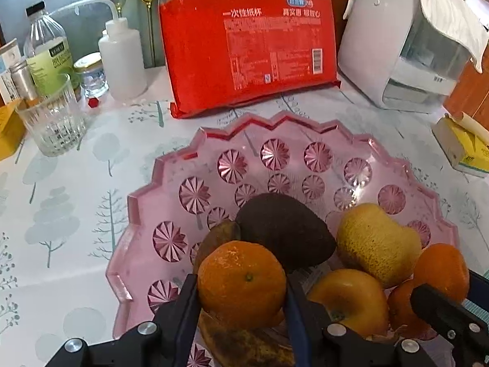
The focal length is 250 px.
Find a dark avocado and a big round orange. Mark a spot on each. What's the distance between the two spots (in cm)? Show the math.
Dark avocado: at (277, 222), depth ≈ 17.5 cm
Big round orange: at (240, 283), depth ≈ 9.5 cm
Gap across the image ≈ 3.4 cm
Depth gap = 17.5 - 9.5 = 8.0 cm
Total distance = sqrt(gap across the image^2 + depth gap^2) = sqrt(3.4^2 + 8.0^2) = 8.7 cm
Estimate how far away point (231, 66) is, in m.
0.263
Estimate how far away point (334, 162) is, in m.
0.229
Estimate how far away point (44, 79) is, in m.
0.249
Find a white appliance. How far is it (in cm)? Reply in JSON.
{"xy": [406, 67], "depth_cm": 27.7}
